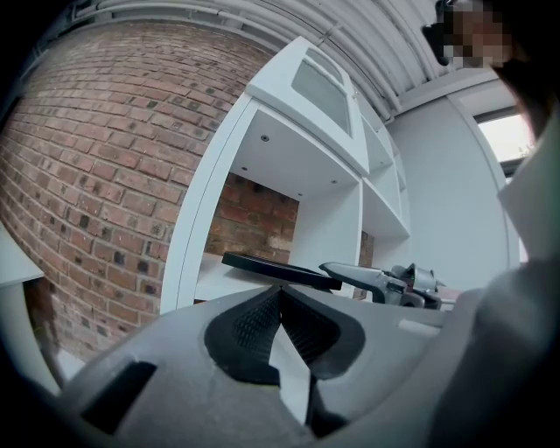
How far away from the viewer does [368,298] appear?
0.737 m

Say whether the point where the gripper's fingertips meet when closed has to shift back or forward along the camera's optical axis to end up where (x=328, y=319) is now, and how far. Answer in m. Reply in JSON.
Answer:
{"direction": "back", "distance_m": 0.052}

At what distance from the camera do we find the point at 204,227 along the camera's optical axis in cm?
11.1

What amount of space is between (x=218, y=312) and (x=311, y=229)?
330 millimetres

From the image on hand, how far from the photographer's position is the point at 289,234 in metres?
0.523

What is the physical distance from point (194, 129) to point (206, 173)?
17.23 inches

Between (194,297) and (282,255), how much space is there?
0.413 metres

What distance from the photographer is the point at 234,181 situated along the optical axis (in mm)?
427

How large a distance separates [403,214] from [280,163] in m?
0.867

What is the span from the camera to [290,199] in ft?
1.765

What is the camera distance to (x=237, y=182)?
0.431 metres

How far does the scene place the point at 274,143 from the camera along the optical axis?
217mm

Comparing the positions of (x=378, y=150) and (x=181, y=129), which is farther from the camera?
(x=378, y=150)

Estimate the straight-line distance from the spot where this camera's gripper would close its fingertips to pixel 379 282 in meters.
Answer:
0.107

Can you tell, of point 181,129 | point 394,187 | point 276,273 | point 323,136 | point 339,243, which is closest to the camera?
point 276,273

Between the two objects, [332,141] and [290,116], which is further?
[332,141]

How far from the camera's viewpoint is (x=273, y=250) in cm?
48.3

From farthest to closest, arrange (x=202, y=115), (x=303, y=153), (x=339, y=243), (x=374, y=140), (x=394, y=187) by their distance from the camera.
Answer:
(x=394, y=187) → (x=374, y=140) → (x=202, y=115) → (x=339, y=243) → (x=303, y=153)

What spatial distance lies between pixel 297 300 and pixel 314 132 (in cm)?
24.1

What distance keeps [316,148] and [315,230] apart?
21.2 centimetres

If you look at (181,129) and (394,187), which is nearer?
(181,129)

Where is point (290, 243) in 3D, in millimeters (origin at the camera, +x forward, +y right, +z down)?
(522, 38, 86)

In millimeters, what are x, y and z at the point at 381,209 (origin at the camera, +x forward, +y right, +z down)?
(398, 357, -45)

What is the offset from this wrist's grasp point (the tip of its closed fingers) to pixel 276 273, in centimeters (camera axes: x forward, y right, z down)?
(4.5, -1.2, 0.9)

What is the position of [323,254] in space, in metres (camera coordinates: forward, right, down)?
(0.306, 0.103, 0.077)

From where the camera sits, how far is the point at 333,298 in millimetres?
79

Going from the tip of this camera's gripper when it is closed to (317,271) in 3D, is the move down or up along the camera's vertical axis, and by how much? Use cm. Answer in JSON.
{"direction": "down", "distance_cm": 6.8}
